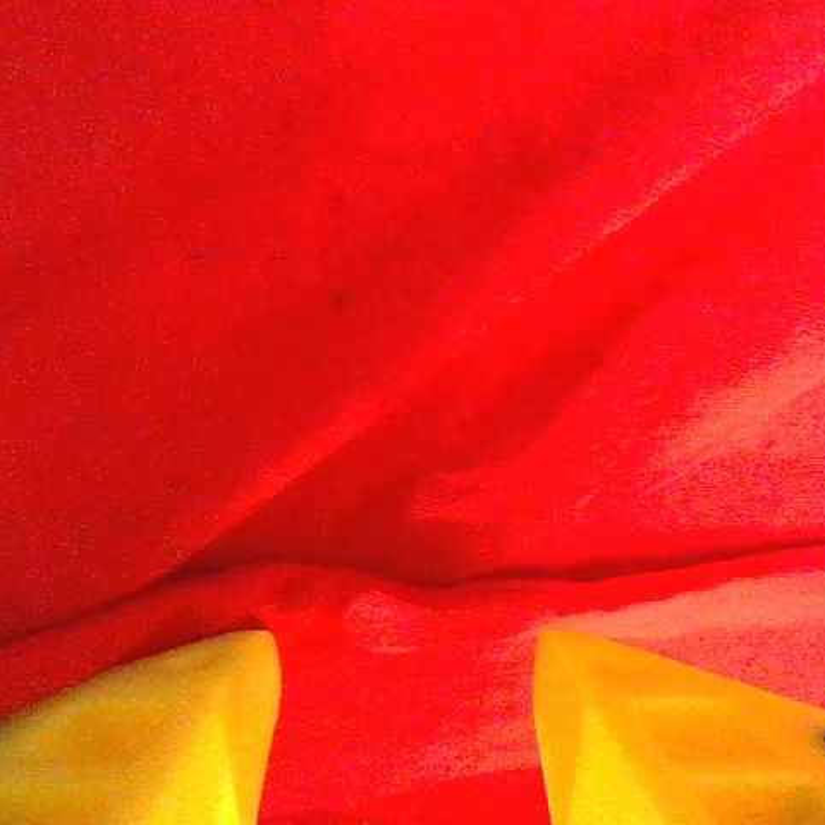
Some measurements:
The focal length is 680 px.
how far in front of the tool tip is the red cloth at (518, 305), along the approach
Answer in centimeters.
about 1.3 cm
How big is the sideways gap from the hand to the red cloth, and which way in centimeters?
right by 1.4 cm
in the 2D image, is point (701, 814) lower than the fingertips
yes
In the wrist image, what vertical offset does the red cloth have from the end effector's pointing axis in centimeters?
up by 4.8 cm
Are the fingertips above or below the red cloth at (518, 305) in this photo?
below
